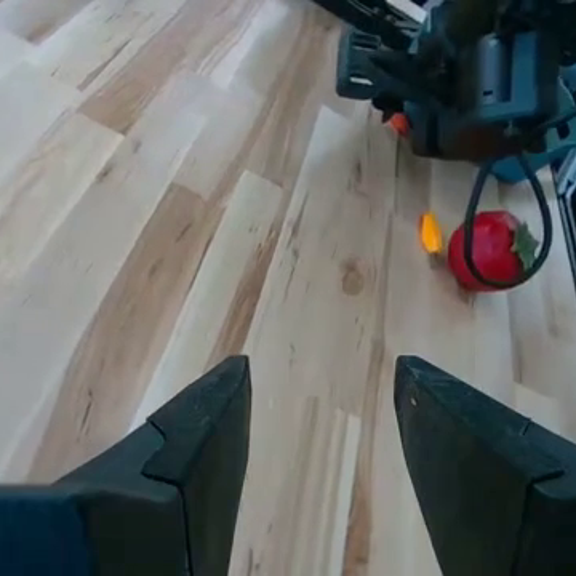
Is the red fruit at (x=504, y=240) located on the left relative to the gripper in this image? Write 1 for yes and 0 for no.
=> 0
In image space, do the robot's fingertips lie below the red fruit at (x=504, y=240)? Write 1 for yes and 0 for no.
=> 1
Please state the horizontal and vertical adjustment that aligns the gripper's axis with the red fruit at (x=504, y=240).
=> right: 0.164 m, down: 0.045 m
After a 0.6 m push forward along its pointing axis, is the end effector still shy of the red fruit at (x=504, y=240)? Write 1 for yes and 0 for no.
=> 0
